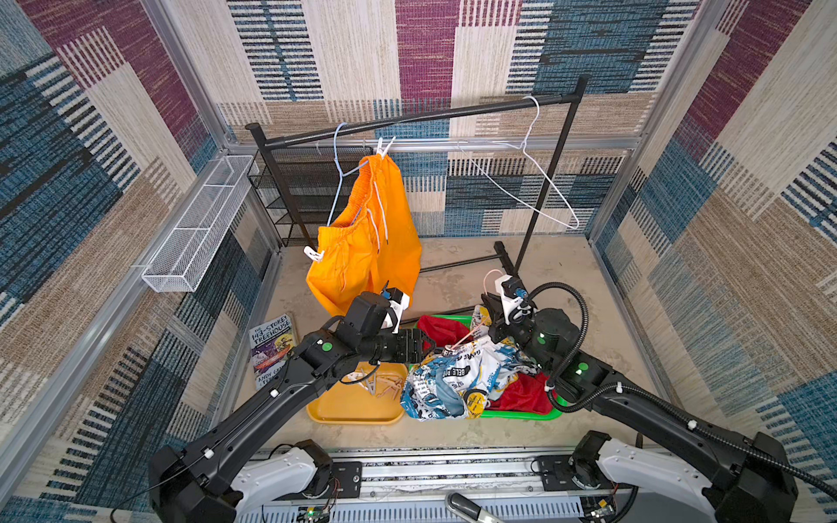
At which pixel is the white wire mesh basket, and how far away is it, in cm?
(182, 260), 72.1 cm
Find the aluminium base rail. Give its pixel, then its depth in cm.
(513, 487), 74.2 cm
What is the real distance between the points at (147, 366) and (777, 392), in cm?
123.9
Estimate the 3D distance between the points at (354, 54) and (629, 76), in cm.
68.9
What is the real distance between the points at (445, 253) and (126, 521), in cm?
101.0
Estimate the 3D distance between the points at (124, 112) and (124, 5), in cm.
21.2
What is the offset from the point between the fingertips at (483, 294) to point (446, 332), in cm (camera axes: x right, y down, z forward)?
-7.4, 11.0, 13.9
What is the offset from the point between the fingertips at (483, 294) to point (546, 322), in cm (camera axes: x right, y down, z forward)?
7.1, 3.3, -18.8
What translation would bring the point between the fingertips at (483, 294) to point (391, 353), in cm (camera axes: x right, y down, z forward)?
-19.7, 10.4, -11.2
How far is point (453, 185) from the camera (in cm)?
109.9
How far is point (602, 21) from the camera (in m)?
0.743
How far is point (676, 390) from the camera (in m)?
0.878
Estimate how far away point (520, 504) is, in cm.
71.9
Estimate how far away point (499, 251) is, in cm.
116.9
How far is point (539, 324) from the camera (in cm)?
55.4
